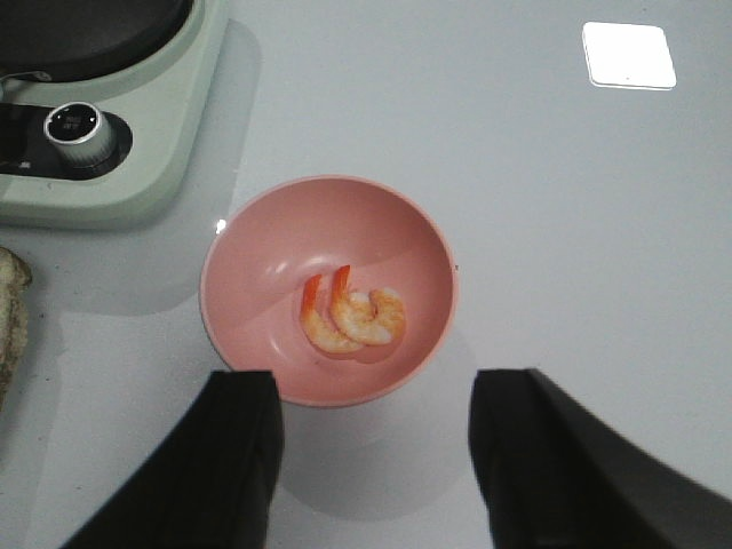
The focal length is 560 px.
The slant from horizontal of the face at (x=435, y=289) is 65°.
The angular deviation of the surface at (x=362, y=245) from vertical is 44°.
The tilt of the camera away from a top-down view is 26°.
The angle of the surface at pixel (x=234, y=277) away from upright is 25°.
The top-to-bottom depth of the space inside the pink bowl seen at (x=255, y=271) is 0.050 meters.
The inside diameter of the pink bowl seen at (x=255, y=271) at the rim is 0.128 meters.
